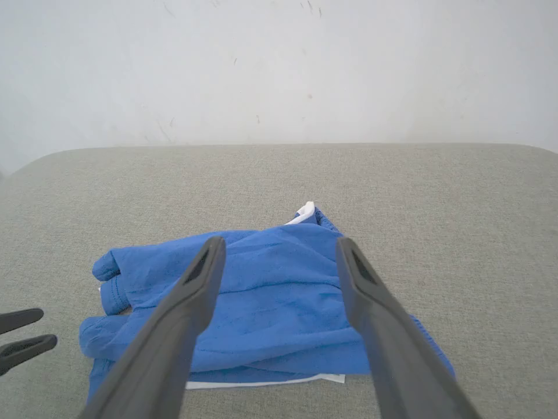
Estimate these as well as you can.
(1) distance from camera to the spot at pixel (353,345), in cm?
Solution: Around 21 centimetres
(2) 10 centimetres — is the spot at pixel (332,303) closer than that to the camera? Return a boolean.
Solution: False
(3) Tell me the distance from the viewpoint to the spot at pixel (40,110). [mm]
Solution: Around 809 millimetres
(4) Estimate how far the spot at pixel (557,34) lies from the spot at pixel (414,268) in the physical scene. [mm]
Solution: Around 528 millimetres
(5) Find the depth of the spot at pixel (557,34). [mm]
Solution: Around 469 millimetres
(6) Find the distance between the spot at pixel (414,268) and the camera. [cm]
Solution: Around 28 centimetres
